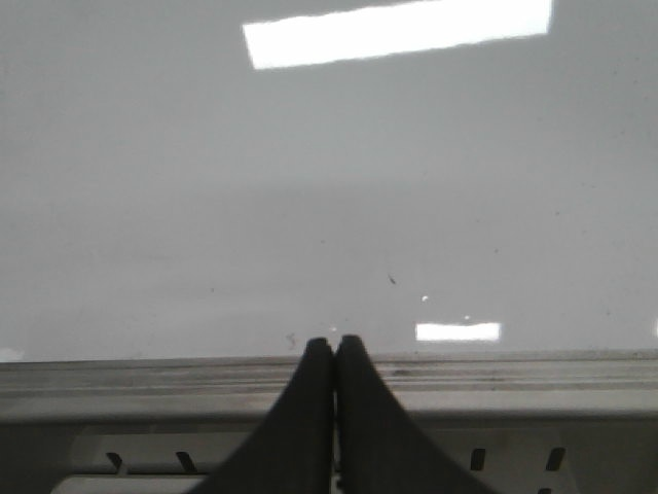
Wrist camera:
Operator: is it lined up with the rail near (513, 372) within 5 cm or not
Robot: no
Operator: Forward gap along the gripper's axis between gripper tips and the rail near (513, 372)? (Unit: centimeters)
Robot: 4.3 cm
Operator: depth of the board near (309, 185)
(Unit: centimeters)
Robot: 18.7 cm
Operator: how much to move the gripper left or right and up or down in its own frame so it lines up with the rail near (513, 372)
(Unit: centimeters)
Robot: 6.0 cm to the right, 3.0 cm down
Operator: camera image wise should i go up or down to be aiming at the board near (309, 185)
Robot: up
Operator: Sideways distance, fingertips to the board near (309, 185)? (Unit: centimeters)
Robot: 0.8 cm to the left
